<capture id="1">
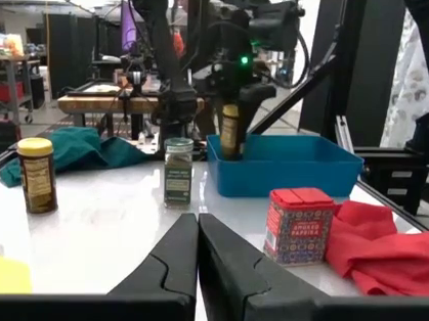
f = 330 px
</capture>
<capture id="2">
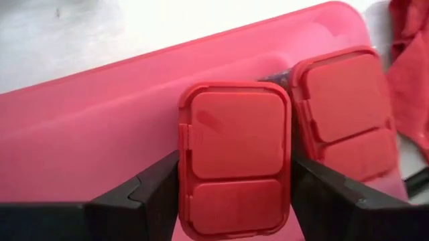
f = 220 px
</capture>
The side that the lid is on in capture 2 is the right.
